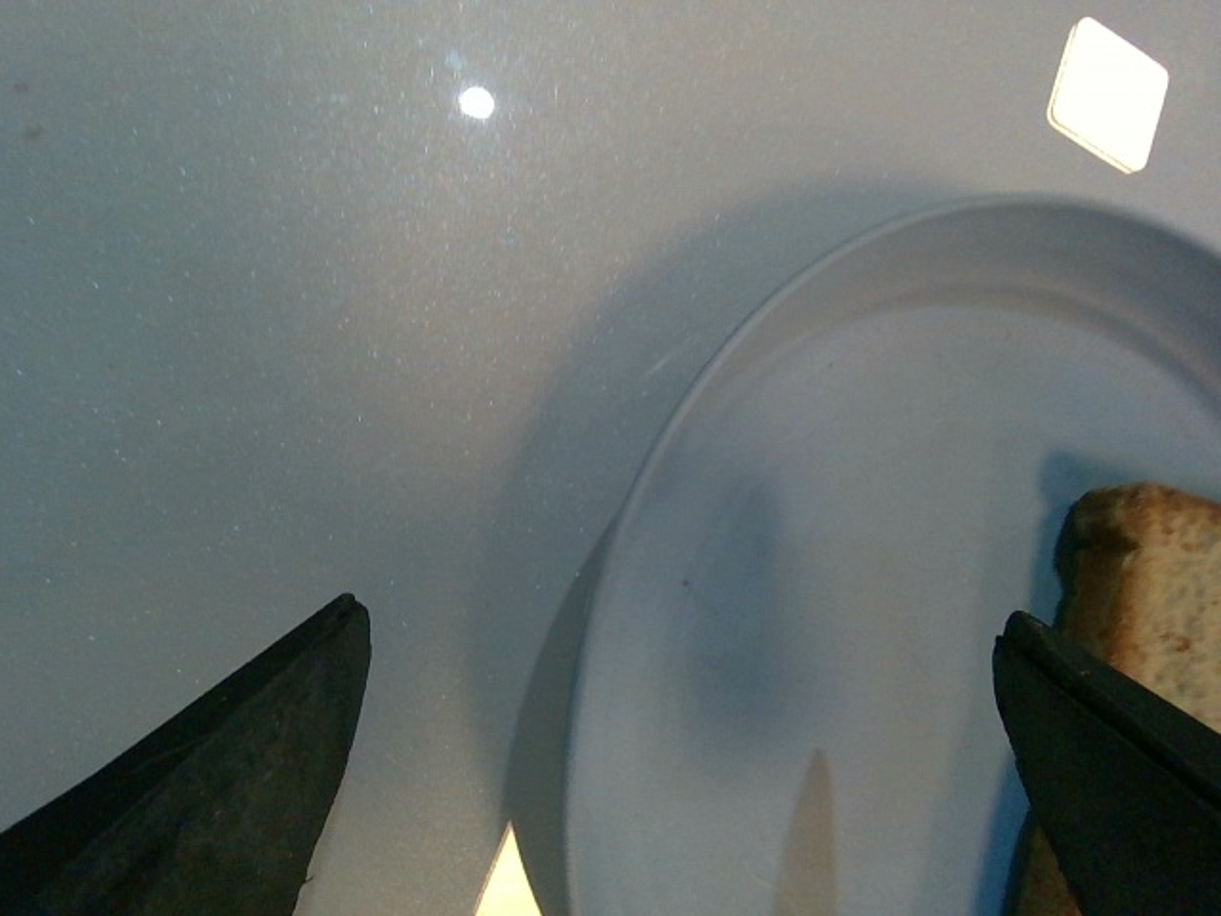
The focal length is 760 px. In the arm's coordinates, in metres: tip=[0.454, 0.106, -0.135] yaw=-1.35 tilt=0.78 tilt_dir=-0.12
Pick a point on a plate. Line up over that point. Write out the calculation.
Plate: at (859, 487)
Spot straight below the gripper: (584, 627)
Offset right in the picture ≈ 0.053 m
Offset up in the picture ≈ 0.028 m
Picture right, in the arm's axes = (cos(yaw), sin(yaw)) = (cos(-1.35), sin(-1.35)) = (0.219, -0.976)
Picture up, in the arm's axes = (-sin(yaw), cos(yaw)) = (0.976, 0.219)
Move = offset right * picture right + offset up * picture up = 0.053 * (0.219, -0.976) + 0.028 * (0.976, 0.219) = (0.039, -0.046) m
Goal = tip + move = (0.454, 0.106) + (0.039, -0.046) = (0.493, 0.060) m
Length of the move = sqrt(0.039^2 + (-0.046)^2) = 0.060 m
Already lined up (within 0.02 m)? 0.060 >= 0.02, so no
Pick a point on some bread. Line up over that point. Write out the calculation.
Bread: at (1138, 554)
Spot straight below the gripper: (584, 627)
Offset right in the picture ≈ 0.103 m
Offset up in the picture ≈ 0.016 m
Picture right, in the arm's axes = (cos(yaw), sin(yaw)) = (cos(-1.35), sin(-1.35)) = (0.219, -0.976)
Picture up, in the arm's axes = (-sin(yaw), cos(yaw)) = (0.976, 0.219)
Move = offset right * picture right + offset up * picture up = 0.103 * (0.219, -0.976) + 0.016 * (0.976, 0.219) = (0.038, -0.097) m
Goal = tip + move = (0.454, 0.106) + (0.038, -0.097) = (0.492, 0.009) m
Length of the move = sqrt(0.038^2 + (-0.097)^2) = 0.104 m
Already lined up (within 0.02 m)? 0.104 >= 0.02, so no
